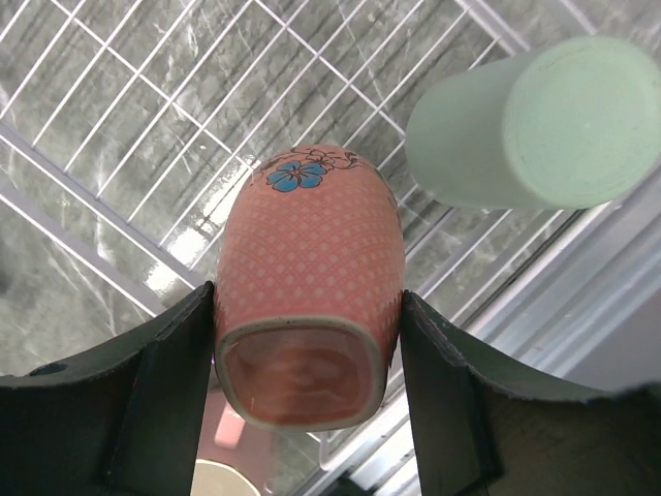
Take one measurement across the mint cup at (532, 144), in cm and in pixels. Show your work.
Actual size: about 5.8 cm
Endpoints: (532, 51), (532, 208)
Size in pixels = 208 - 51 = 157 px
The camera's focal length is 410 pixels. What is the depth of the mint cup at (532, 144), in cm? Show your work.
Distance from the camera = focal length * actual size / size in pixels = 410 * 5.8 / 157 = 15.1 cm
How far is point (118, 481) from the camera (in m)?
0.08
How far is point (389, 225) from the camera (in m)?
0.14
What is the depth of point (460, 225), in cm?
32.6
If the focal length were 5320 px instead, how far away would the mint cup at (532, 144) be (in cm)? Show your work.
Distance from the camera = focal length * actual size / size in pixels = 5320 * 5.8 / 157 = 196.5 cm
